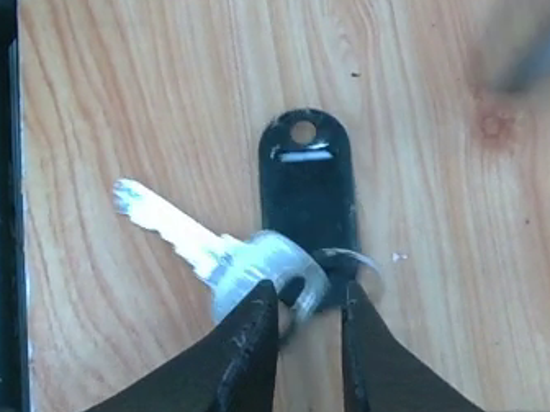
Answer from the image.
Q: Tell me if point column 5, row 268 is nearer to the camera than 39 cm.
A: Yes
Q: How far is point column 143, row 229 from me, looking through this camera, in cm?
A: The depth is 16.4 cm.
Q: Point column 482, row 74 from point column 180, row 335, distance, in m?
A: Straight line: 0.100 m.
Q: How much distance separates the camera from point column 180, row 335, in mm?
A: I'd estimate 156 mm.
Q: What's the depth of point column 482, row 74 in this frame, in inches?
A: Depth: 7.1 in.
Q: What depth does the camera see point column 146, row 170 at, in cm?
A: Its depth is about 16.8 cm.
